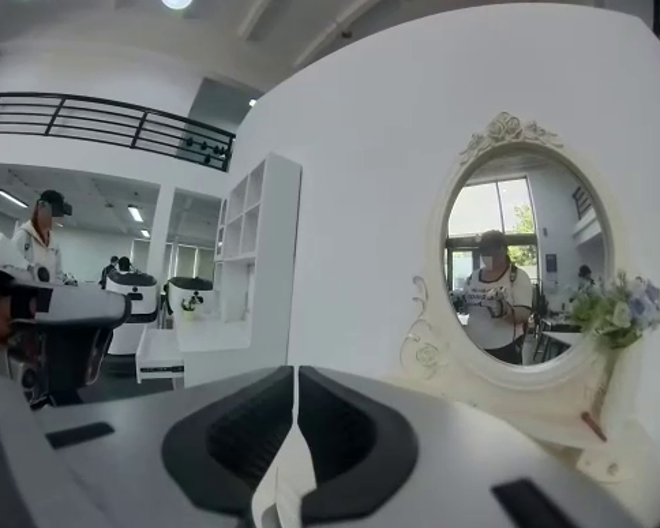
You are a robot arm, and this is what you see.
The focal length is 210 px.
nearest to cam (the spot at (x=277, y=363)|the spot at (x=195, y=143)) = spot at (x=277, y=363)
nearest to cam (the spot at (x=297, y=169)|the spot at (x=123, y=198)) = spot at (x=297, y=169)
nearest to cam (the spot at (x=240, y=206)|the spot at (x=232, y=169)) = spot at (x=240, y=206)
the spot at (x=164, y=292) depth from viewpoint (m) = 2.04
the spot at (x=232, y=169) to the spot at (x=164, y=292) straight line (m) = 2.00
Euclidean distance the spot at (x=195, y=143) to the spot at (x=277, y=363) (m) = 3.55
